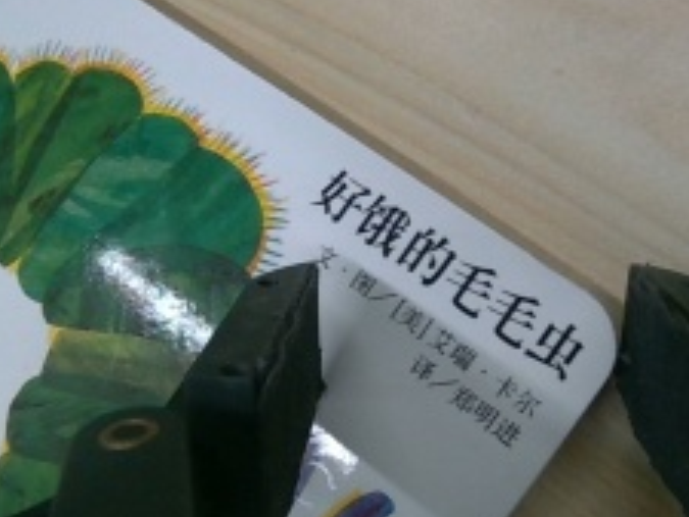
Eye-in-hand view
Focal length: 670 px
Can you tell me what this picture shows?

A gripper with dark fingers is over a white Chinese picture book with a green caterpillar on its cover, lying on a pale wooden surface.

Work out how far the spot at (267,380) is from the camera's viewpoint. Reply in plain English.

That's 7.4 cm.

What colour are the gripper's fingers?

Black

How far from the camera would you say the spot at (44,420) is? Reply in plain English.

Its depth is about 14.7 cm.

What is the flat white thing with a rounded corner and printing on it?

A book

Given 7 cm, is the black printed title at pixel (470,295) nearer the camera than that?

no

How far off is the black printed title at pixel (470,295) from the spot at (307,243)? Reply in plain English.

Around 3.4 cm.

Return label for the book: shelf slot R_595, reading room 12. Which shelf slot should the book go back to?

The book should go back to shelf slot R_595.

